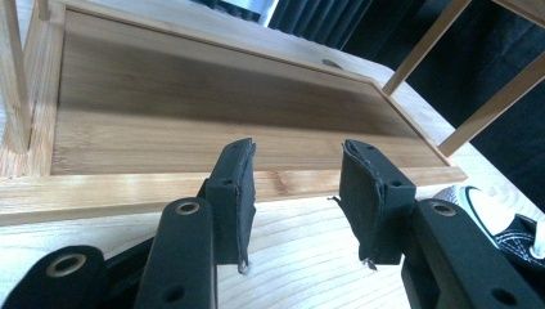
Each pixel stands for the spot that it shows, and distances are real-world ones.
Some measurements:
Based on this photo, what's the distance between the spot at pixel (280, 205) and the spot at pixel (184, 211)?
Taking depth into account, the spot at pixel (280, 205) and the spot at pixel (184, 211) are 130 millimetres apart.
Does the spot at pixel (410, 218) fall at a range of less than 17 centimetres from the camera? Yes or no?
Yes.
